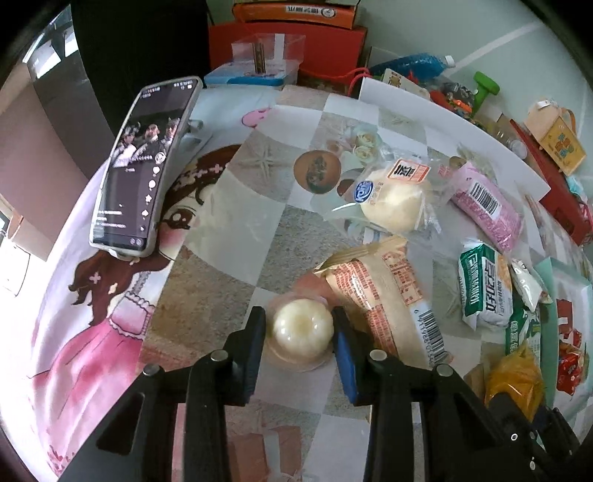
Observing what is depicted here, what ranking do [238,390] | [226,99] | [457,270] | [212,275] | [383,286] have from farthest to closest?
[226,99]
[457,270]
[212,275]
[383,286]
[238,390]

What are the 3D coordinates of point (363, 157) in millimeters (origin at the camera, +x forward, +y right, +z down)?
(197, 64, -94)

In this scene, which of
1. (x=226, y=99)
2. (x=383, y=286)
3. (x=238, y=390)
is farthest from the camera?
(x=226, y=99)

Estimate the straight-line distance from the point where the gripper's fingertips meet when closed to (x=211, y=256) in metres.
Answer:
0.061

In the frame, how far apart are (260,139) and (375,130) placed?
124mm

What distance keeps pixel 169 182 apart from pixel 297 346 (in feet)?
0.562

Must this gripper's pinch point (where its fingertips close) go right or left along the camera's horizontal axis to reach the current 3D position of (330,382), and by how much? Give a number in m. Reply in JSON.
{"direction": "right", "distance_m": 0.021}

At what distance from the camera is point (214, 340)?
0.394 ft

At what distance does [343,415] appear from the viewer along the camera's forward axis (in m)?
0.112

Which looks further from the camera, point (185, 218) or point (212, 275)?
point (185, 218)

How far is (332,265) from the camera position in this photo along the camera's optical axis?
0.399ft

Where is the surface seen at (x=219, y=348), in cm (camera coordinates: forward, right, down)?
(12.0, -4.4, 5.4)

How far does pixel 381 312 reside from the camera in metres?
0.102

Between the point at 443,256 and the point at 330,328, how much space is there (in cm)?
12.3

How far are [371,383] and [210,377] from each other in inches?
2.20

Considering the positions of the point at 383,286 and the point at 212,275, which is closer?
the point at 383,286

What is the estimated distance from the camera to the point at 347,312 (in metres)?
0.118

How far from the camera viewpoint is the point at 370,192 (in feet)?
0.464

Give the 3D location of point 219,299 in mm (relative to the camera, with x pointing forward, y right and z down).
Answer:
(130, -45, 26)

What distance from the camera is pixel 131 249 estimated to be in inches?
5.32

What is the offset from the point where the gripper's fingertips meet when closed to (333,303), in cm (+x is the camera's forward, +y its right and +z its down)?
(0.2, 2.3, -0.6)

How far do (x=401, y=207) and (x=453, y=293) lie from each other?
8.7cm

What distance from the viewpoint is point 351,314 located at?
11.6 cm

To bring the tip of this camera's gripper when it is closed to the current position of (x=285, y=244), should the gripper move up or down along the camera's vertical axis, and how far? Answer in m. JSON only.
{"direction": "up", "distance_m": 0.042}

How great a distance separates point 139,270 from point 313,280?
5.07 inches

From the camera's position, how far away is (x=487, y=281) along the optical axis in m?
0.126

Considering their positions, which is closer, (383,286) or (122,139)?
(383,286)
